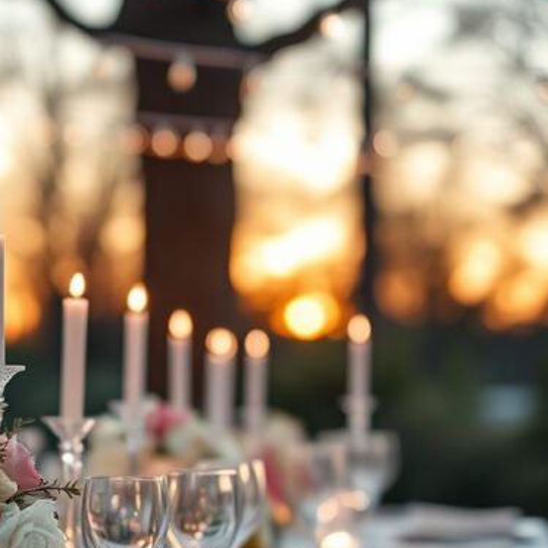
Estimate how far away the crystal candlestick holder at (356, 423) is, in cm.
368.4
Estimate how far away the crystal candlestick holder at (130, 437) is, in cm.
242.4
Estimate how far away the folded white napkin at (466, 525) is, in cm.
371.1
